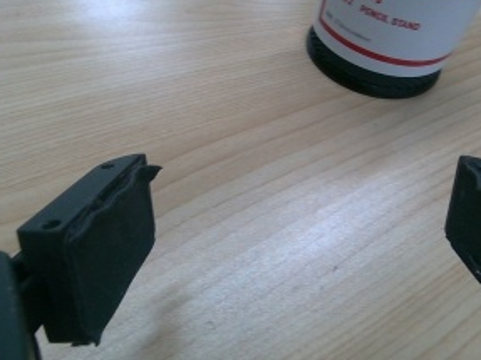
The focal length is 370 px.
1. Which one is farther, camera-wise: the stand @ (397, 29) or pixel (250, 315)? Answer in JSON.
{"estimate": "stand @ (397, 29)"}
2. How far back from the lens is pixel (476, 337)? (in cm) Answer in JSON.
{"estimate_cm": 12.2}
3. Not the pixel distance, the real one: how far is the stand @ (397, 29) from pixel (306, 96)? (in cm) Answer in JSON.
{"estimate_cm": 5.5}
4. Depth to pixel (98, 231), please. (in cm) Answer in JSON.
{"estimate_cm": 7.5}
